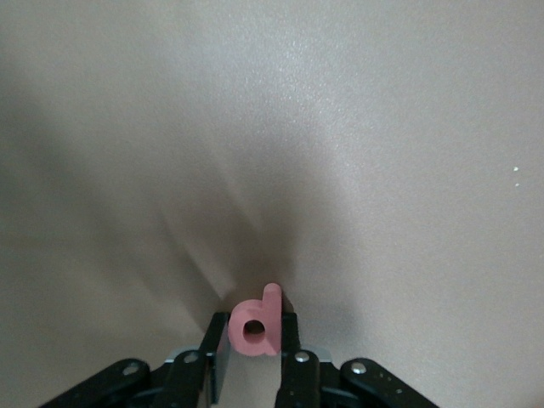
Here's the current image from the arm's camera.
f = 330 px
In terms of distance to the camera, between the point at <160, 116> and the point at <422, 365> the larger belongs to the point at <422, 365>.
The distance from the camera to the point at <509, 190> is 15.0 centimetres.
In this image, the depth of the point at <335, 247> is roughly 15.2 centimetres.
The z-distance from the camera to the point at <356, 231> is 15.1 centimetres.
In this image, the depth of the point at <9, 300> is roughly 15.2 centimetres.
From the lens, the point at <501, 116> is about 14.3 centimetres away.
